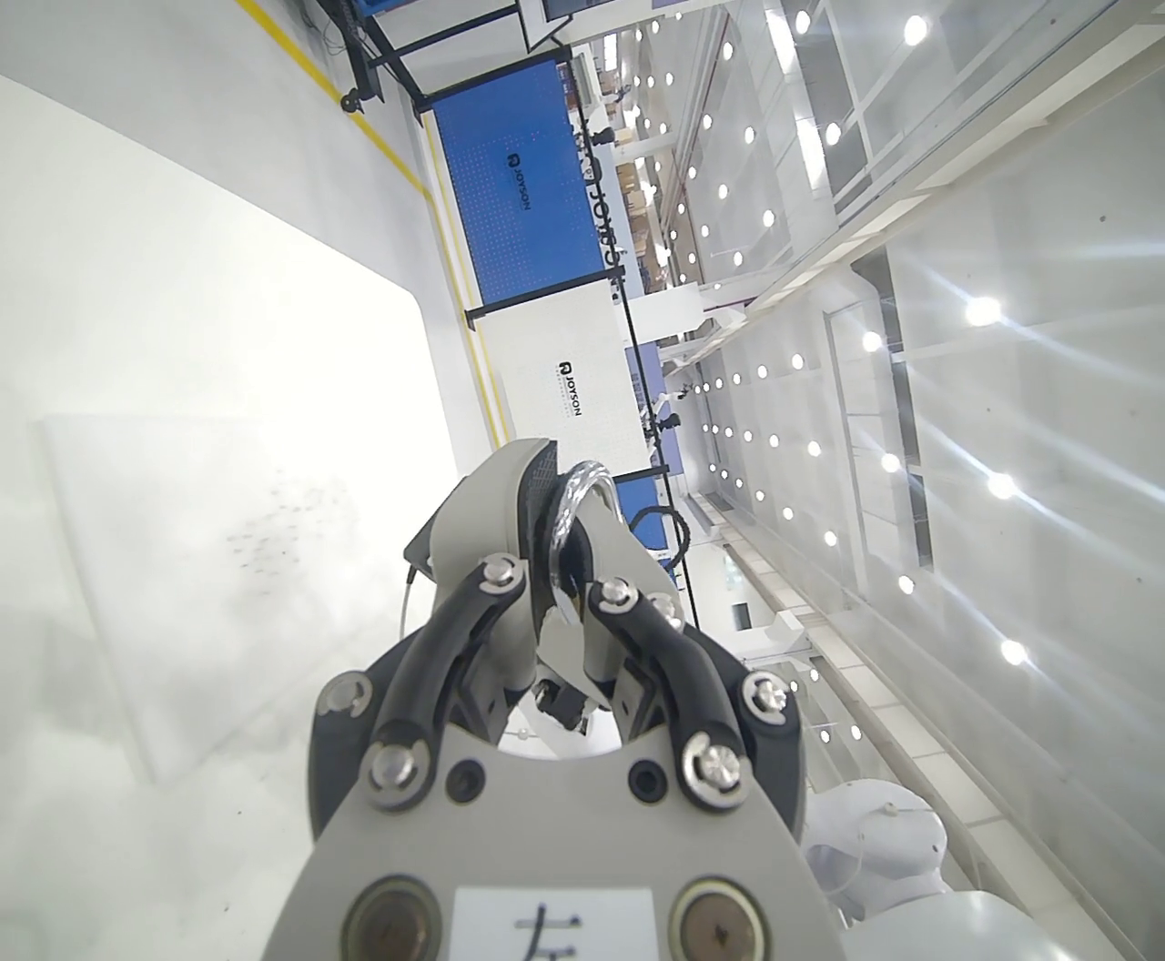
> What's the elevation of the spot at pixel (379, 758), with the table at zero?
23.6 centimeters.
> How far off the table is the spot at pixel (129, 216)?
0.0 centimeters.
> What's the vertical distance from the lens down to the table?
27.7 centimeters.
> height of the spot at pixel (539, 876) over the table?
25.8 centimeters.
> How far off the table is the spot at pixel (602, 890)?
26.5 centimeters.
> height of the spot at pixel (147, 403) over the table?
0.0 centimeters.
